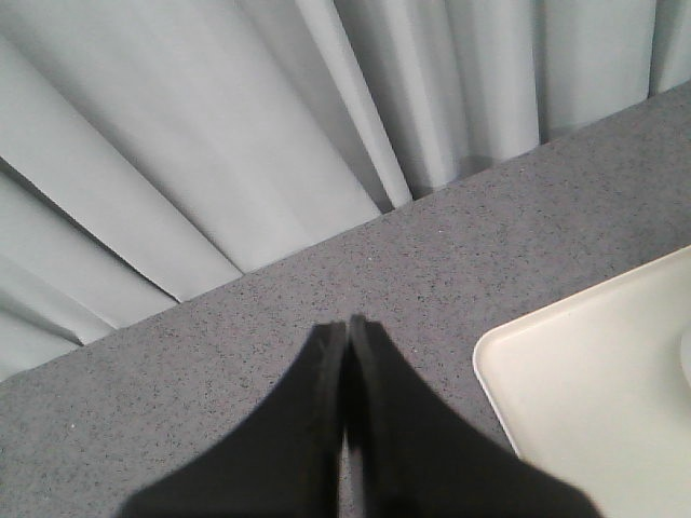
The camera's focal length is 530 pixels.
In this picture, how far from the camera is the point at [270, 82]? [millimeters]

About 503 millimeters.

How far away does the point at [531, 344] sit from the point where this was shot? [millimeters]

About 497 millimeters.

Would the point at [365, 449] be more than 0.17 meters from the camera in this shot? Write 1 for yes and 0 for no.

0

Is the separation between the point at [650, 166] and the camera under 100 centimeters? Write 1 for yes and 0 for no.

1

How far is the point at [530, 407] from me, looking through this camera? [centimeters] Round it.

About 47 centimeters.

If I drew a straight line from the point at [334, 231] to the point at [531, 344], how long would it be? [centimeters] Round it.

About 27 centimeters.

